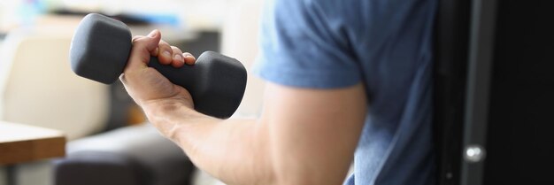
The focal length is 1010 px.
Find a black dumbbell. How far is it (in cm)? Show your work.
Pixel: (199, 79)
Edges: (72, 40), (243, 93)
Apparent size = sqrt((243 - 72)^2 + (93 - 40)^2) = 179 px
Real size: about 21.5 cm
Distance = focal length * real size / apparent size = 1010 * 21.5 / 179 = 121.3 cm
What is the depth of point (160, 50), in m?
1.222
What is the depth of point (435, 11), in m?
1.026
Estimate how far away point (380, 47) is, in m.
1.015
